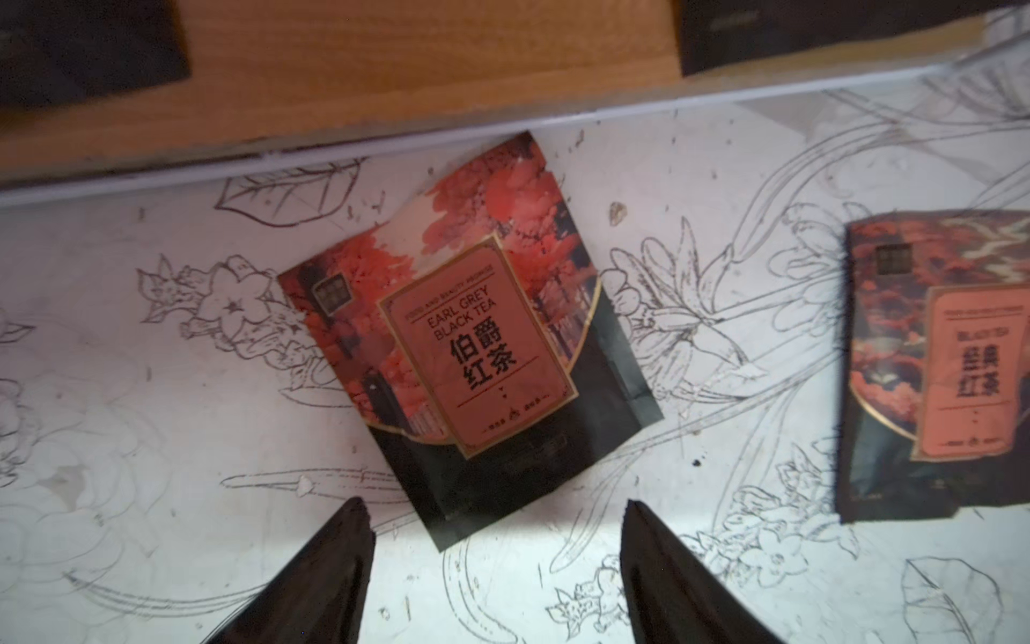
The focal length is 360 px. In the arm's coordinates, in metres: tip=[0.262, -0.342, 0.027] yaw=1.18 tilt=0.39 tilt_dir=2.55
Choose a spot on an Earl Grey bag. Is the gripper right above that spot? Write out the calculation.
Earl Grey bag: at (468, 341)
Going straight down, the gripper lands at: (495, 490)
Offset right in the picture ≈ -0.008 m
Offset up in the picture ≈ 0.043 m
Picture right, in the arm's axes = (cos(yaw), sin(yaw)) = (cos(1.18), sin(1.18)) = (0.381, 0.925)
Picture up, in the arm's axes = (-sin(yaw), cos(yaw)) = (-0.925, 0.381)
Move = offset right × picture right + offset up × picture up = -0.008 × (0.381, 0.925) + 0.043 × (-0.925, 0.381) = (-0.043, 0.009) m
Target = tip + move = (0.262, -0.342) + (-0.043, 0.009) = (0.219, -0.333) m
Distance to move = √((-0.043)² + 0.009²) = 0.044 m
Lined up (within 0.02 m)? 0.044 ≥ 0.02, so no
